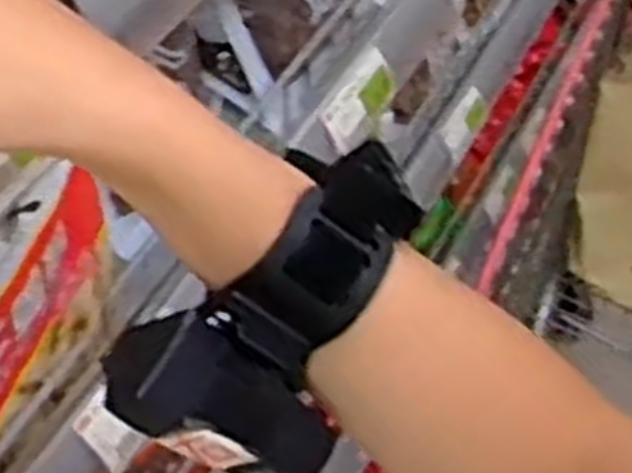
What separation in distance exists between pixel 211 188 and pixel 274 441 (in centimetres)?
7.9

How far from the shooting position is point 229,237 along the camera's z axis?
1.123ft

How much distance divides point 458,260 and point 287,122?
603 mm

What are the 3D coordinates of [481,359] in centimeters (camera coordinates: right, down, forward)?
(5.3, 3.9, 36.8)

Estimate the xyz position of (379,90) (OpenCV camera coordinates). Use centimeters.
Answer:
(4.3, -10.0, 77.8)

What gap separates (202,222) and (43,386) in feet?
0.752

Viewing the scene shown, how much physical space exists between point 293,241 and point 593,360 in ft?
3.263

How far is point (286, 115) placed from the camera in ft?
2.251

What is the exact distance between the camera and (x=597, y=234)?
128.9 centimetres

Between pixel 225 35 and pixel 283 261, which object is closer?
pixel 283 261

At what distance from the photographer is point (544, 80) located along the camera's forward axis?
1.451 metres

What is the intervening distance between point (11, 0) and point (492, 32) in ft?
2.687

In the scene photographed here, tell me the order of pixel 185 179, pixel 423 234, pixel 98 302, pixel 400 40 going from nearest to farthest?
1. pixel 185 179
2. pixel 98 302
3. pixel 400 40
4. pixel 423 234

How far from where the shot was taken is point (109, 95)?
324 mm

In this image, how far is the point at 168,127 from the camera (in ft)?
1.080

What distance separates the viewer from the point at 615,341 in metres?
1.280

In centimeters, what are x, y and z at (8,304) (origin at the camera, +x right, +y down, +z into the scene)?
(-12.7, 2.8, 48.8)

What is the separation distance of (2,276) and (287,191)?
178 mm

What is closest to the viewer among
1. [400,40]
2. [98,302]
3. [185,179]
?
[185,179]

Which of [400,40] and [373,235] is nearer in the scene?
[373,235]

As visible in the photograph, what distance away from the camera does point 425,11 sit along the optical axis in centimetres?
96.5

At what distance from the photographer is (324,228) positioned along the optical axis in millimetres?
346
